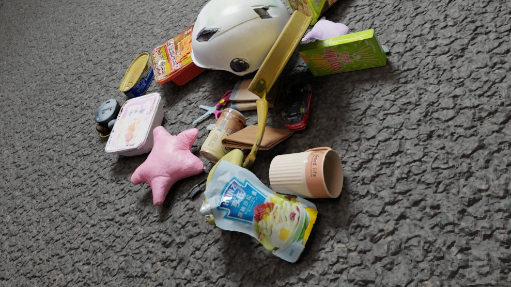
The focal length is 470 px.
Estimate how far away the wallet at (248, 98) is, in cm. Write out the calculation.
Endpoints: (230, 95), (276, 95)
Physical span ~ 10.7 cm
Apparent span = 276 - 230 = 46 px
Depth = focal length * physical span / apparent span = 470 * 10.7 / 46 = 109.3 cm
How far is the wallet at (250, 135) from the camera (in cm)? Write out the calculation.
Endpoints: (222, 143), (293, 132)
Physical span ~ 14.6 cm
Apparent span = sqrt((293 - 222)**2 + (143 - 132)**2) = 72 px
Depth = focal length * physical span / apparent span = 470 * 14.6 / 72 = 95.3 cm
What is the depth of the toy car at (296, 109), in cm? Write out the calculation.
Endpoints: (300, 84), (293, 130)
Physical span ~ 9.7 cm
Apparent span = sqrt((300 - 293)**2 + (130 - 84)**2) = 47 px
Depth = focal length * physical span / apparent span = 470 * 9.7 / 47 = 97.0 cm
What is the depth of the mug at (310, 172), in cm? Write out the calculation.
Endpoints: (269, 172), (342, 172)
Physical span ~ 13.2 cm
Apparent span = 342 - 269 = 73 px
Depth = focal length * physical span / apparent span = 470 * 13.2 / 73 = 85.0 cm
